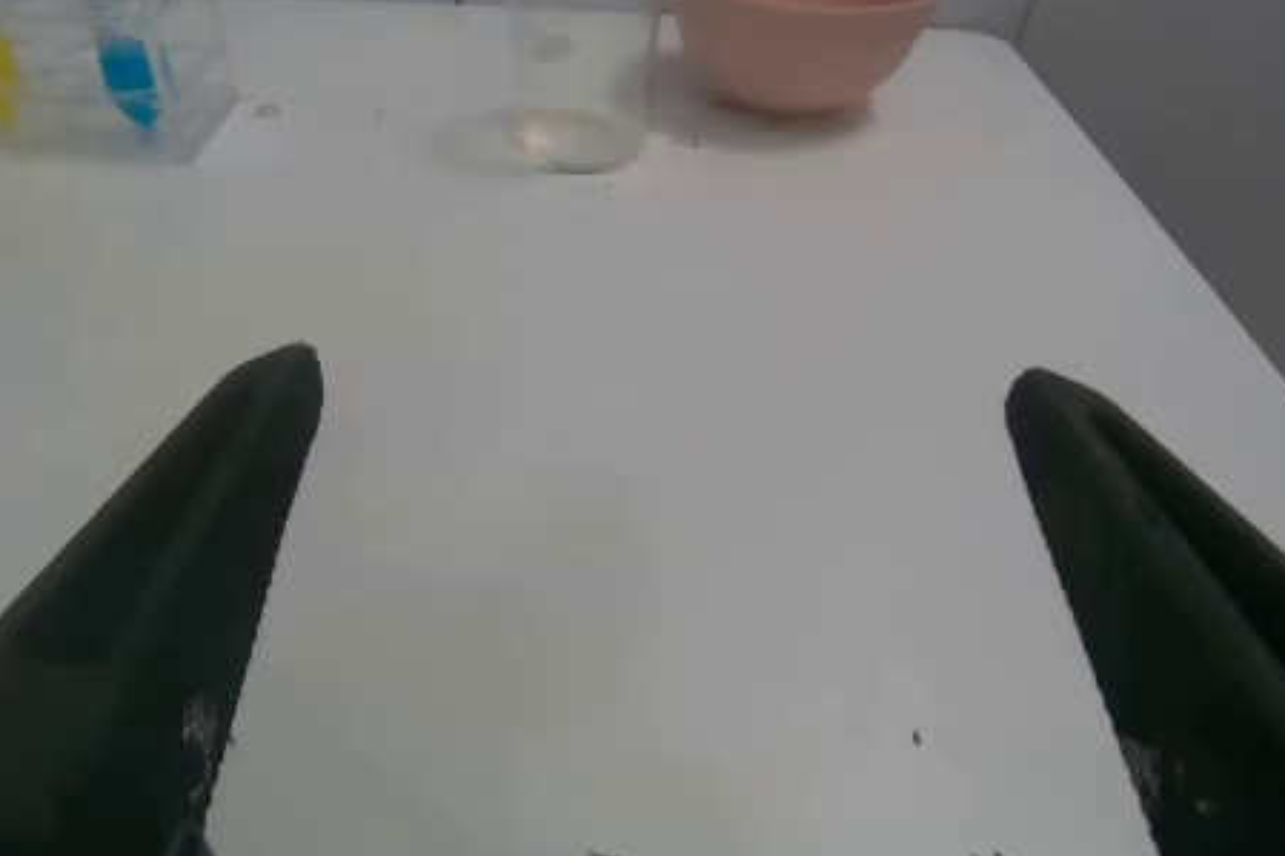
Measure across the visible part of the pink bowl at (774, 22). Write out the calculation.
Real size ≈ 12.6 cm
Edge pixels: (679, 22), (925, 22)
Size in the image = 925 - 679 = 246 px
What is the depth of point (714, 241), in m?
0.423
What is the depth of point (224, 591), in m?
0.091
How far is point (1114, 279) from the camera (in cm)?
41.3
